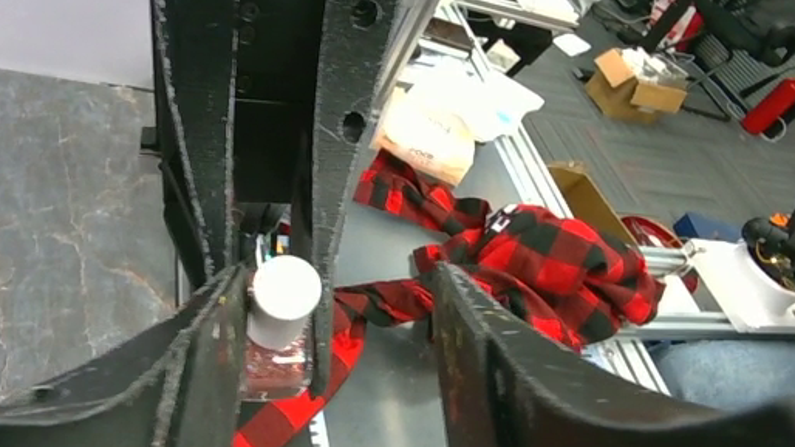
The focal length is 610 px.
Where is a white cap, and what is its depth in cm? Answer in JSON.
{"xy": [285, 282], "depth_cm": 14.1}
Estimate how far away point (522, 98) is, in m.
1.062
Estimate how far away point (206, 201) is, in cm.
17.3
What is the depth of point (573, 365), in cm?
8.5
